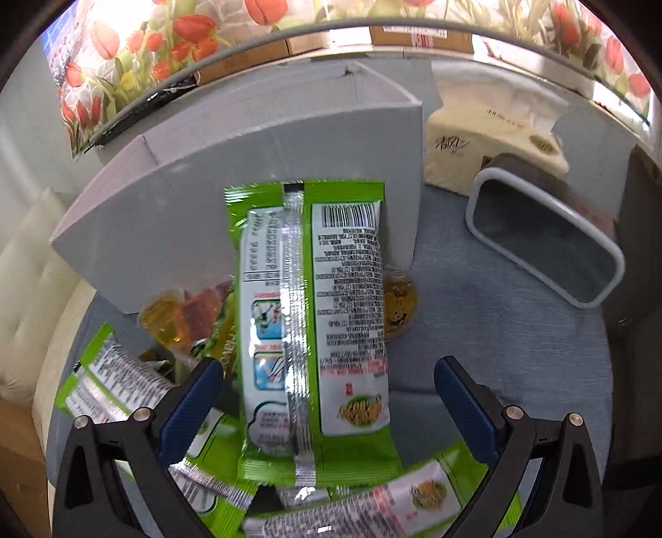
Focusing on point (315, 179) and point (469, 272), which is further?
point (469, 272)

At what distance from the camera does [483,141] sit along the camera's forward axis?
0.158 m

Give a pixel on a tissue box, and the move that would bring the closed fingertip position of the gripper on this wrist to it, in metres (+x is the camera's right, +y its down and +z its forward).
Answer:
(488, 137), offset (0.132, -0.158, 0.022)

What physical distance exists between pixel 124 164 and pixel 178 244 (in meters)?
0.205

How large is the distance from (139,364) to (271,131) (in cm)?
15.1

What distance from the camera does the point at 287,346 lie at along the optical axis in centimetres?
10.2

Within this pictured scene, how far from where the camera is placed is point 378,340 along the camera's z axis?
0.338 feet

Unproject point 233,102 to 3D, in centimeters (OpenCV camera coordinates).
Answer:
(-10.7, -21.2, 22.4)

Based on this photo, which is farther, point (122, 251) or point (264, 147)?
point (122, 251)

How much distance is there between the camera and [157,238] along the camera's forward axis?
132 mm

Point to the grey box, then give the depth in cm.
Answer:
(186, 195), 11.1 cm

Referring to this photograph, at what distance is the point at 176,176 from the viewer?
0.101 m

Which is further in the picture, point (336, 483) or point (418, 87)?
point (418, 87)

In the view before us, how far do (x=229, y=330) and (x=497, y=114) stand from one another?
0.271 metres

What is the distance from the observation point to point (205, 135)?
0.826 feet

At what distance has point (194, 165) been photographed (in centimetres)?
9.9

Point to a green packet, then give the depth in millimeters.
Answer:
(315, 306), 105 millimeters

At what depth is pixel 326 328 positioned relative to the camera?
0.103 meters

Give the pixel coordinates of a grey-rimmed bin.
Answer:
(546,244)

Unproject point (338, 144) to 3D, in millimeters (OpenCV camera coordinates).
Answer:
(5, -62, 99)

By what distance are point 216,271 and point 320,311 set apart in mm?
97
